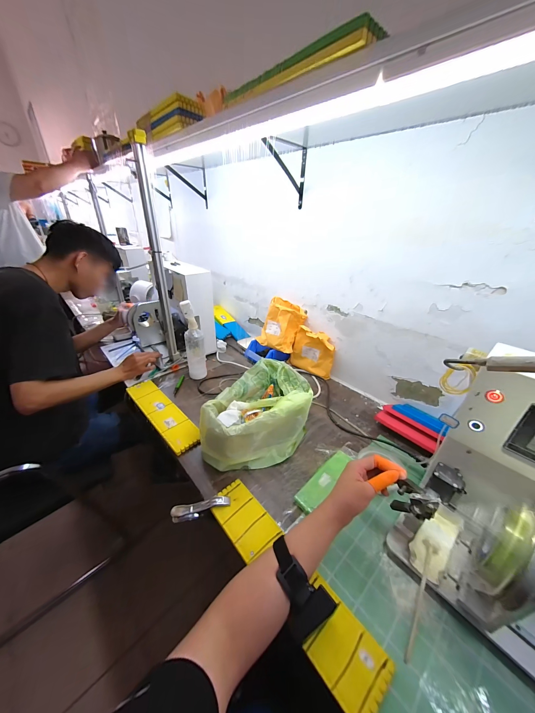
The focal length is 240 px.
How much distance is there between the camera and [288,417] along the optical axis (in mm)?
633

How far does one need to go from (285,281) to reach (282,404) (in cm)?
54.5

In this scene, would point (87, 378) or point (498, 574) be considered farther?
point (87, 378)

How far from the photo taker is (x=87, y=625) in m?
0.780

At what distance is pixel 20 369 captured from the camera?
0.653 metres

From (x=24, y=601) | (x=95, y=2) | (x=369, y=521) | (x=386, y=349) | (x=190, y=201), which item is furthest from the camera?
(x=95, y=2)

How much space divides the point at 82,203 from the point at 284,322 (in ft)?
6.964

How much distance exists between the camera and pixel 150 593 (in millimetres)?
883

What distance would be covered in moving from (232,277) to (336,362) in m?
0.694

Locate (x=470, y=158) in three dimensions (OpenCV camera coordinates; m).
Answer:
(0.405, -0.397, 0.485)

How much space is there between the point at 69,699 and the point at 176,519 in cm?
73.6

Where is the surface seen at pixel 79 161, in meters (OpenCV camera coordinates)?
(-1.006, -1.040, 1.297)

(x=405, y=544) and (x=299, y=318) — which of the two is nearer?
(x=405, y=544)

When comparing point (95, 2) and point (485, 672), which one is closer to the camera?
point (485, 672)

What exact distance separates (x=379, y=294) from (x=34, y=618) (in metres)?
1.478

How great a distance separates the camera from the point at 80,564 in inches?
39.98

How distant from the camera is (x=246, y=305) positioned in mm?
1178

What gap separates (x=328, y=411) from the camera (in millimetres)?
759

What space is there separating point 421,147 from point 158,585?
60.86 inches

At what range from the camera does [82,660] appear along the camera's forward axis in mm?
729

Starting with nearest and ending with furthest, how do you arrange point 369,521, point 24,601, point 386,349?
point 369,521
point 386,349
point 24,601

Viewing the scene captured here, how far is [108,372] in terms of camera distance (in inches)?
31.93

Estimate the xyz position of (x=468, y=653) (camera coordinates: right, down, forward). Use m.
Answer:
(0.281, 0.413, 0.338)
